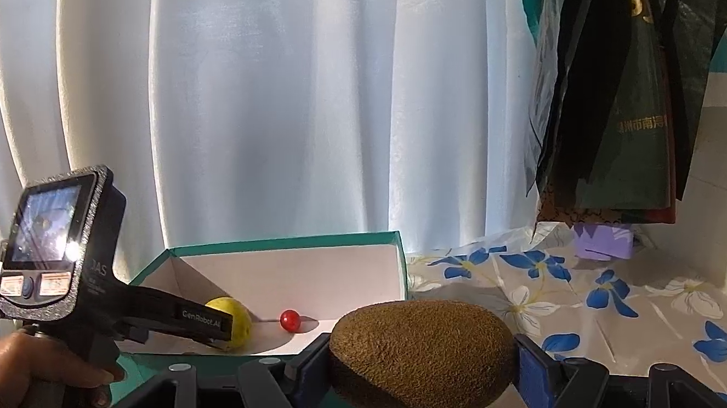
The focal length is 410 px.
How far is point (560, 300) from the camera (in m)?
0.49
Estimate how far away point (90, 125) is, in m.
0.41
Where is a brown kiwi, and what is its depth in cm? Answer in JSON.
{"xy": [422, 357], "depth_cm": 11.5}
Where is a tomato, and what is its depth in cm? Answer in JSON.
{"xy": [289, 320], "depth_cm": 44.5}
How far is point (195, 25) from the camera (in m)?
0.42
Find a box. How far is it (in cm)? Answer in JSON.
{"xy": [285, 256], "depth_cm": 43.9}
